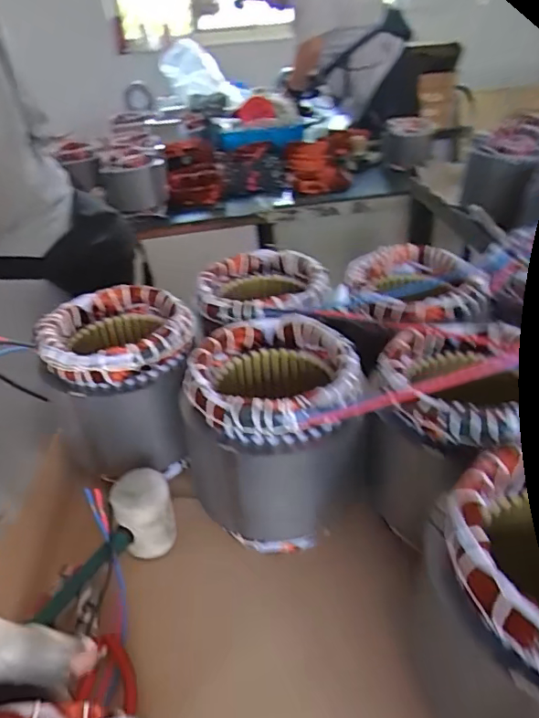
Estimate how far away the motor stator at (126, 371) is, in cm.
51.9
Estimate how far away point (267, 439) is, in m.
0.39
